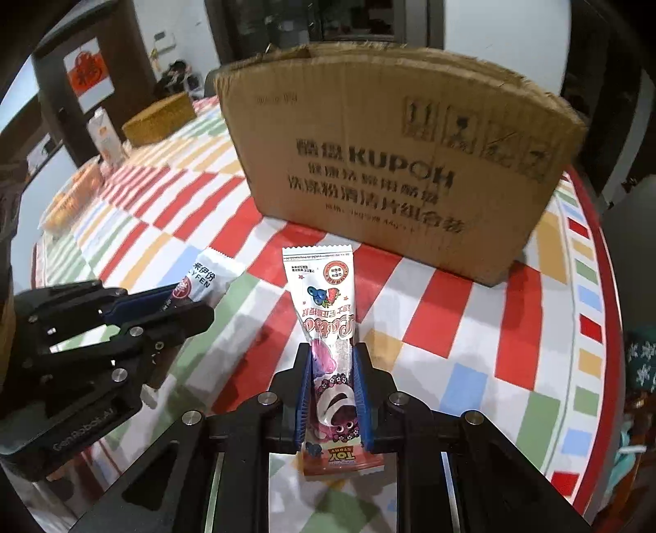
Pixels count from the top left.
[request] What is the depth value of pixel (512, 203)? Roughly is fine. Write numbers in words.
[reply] Eleven centimetres
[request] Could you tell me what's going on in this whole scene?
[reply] A black gripper holds a pink and white packet over a table with a colourful striped and checked cloth. A large brown cardboard box with printed Chinese text stands behind it, and another gripper with a similar packet is on the left. A few other items sit further back on the table, with a room behind.
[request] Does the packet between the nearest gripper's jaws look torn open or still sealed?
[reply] Still sealed
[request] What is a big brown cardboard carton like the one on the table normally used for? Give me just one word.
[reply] Packaging
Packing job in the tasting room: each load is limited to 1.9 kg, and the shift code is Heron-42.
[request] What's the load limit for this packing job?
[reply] The load limit is 1.9 kg.
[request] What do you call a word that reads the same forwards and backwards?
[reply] A palindrome
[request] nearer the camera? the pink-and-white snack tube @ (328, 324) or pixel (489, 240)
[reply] The pink-and-white snack tube @ (328, 324)
